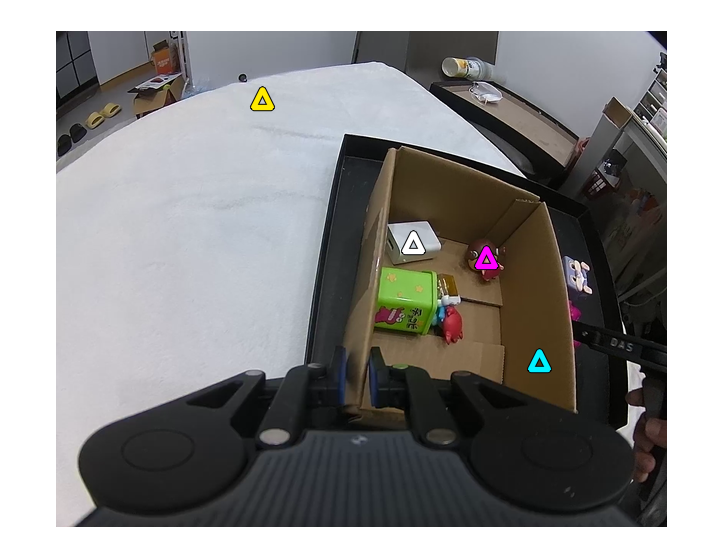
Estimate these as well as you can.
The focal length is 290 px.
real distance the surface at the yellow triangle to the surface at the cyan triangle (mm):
525
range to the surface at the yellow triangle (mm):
394
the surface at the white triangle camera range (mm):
251
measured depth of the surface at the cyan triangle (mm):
181
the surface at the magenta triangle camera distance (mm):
254
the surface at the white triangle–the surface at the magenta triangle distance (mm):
74
